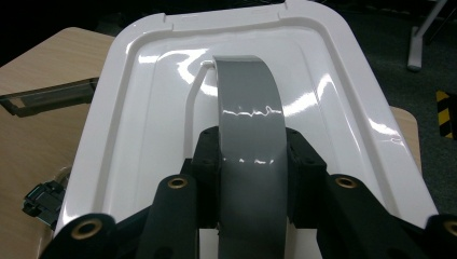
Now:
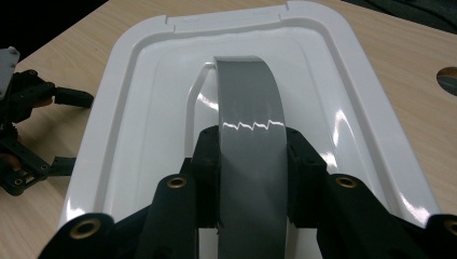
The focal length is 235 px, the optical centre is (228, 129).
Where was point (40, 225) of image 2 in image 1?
out of view
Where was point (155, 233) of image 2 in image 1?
on the gripper
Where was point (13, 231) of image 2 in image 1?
out of view
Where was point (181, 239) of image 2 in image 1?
on the gripper
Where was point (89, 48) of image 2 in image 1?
out of view
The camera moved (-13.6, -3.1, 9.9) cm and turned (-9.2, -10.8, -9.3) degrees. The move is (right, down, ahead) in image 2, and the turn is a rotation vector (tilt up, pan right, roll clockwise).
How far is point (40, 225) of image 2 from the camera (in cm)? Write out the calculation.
Same point in image 1: out of view, so can't triangulate
Depth ~ 24.4 cm
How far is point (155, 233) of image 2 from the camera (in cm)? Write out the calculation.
Same point in image 1: it moves with the camera, so can't triangulate
Depth ~ 4.9 cm
